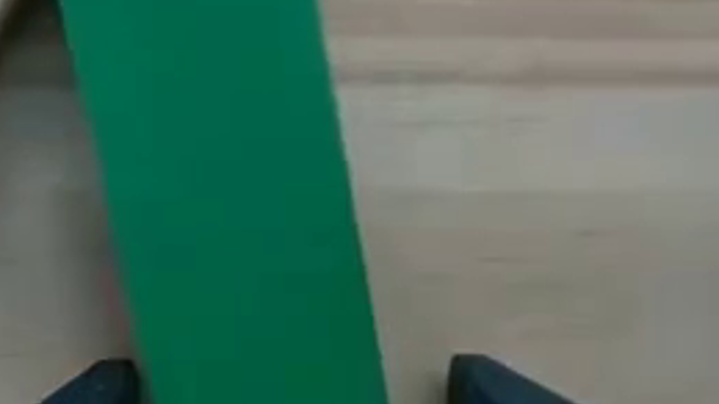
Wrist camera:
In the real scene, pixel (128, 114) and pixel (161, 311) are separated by 2.1 centimetres, point to point.
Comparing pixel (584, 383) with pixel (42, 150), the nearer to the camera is pixel (42, 150).
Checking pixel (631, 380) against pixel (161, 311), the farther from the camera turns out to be pixel (631, 380).
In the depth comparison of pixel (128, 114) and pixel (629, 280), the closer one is pixel (128, 114).
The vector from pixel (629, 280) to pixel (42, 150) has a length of 7.5 centimetres.
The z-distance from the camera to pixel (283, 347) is 9.5 centimetres.
